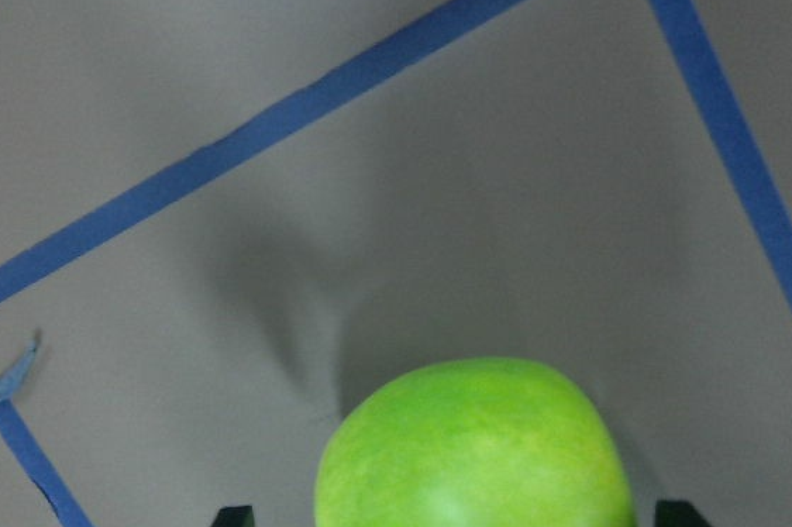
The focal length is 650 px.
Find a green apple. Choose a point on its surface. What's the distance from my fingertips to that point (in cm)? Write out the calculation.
Where the fingertips would meet: pixel (450, 517), depth ~ 16.0 cm
Green apple: pixel (472, 492), depth ~ 14.8 cm
Forward = object depth - fingertip depth = 14.8 - 16.0 = -1.2 cm
Right of the fingertips ~ 0.4 cm
Down from the fingertips ~ -1.0 cm
Distance = sqrt(forward**2 + right**2 + down**2) = sqrt((-1.2)**2 + 0.4**2 + (-1.0)**2) = 1.6 cm
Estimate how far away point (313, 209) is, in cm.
19.1
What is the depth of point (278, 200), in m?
0.191
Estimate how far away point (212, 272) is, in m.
0.197
